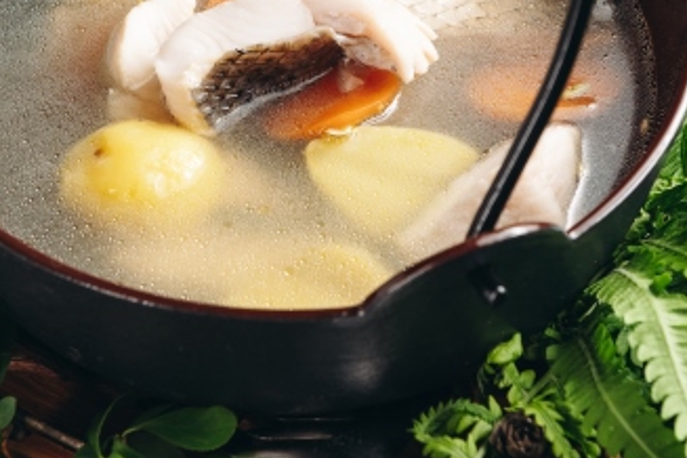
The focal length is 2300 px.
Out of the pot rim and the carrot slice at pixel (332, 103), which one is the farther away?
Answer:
the carrot slice
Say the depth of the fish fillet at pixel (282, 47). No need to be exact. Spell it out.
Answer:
sixty-seven centimetres
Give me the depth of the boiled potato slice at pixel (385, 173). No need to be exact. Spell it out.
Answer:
sixty-six centimetres
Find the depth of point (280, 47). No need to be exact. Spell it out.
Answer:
sixty-six centimetres
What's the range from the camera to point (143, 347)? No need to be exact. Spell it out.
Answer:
sixty-one centimetres
